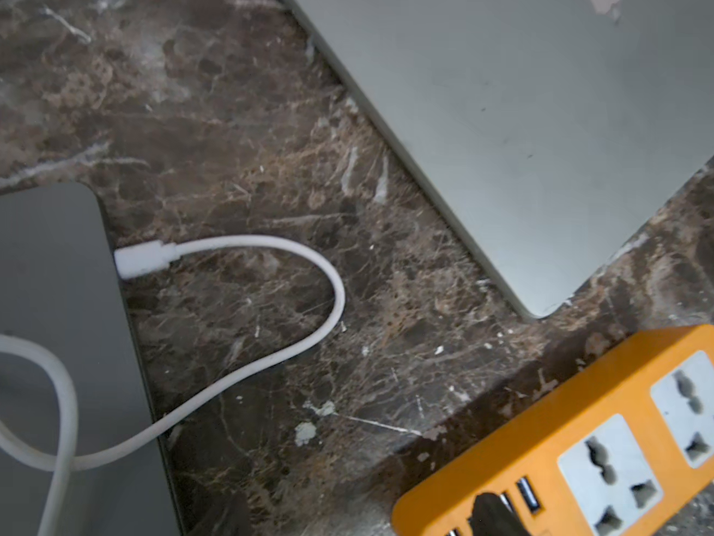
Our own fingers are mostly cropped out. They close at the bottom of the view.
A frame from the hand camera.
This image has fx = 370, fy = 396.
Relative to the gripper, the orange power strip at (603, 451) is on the right.
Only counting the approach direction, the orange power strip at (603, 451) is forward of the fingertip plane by 4 cm.
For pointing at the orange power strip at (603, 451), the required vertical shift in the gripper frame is down.
